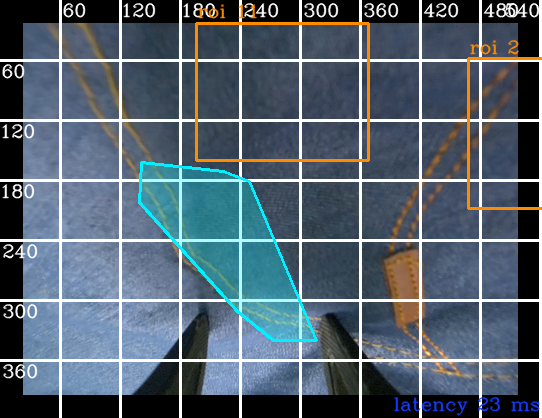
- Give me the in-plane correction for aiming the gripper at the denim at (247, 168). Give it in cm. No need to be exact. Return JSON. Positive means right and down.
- {"right_cm": 0, "down_cm": -7}
